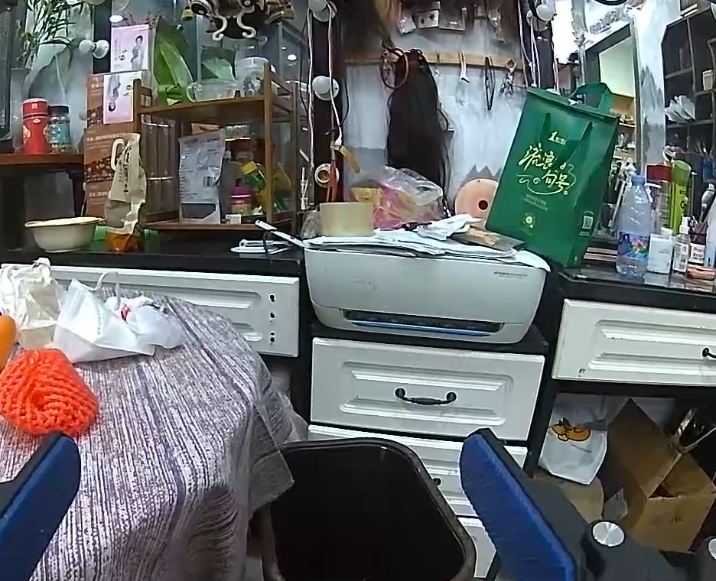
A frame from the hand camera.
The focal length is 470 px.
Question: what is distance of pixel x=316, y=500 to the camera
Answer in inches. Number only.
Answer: 25

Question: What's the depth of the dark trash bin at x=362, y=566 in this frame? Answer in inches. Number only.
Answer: 26

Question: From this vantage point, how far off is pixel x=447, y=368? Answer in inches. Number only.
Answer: 33

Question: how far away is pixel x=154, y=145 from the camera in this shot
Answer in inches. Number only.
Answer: 41

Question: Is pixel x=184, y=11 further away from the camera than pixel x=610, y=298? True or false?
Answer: true

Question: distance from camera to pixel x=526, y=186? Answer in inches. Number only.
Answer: 34

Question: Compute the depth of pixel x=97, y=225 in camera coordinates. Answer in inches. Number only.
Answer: 39

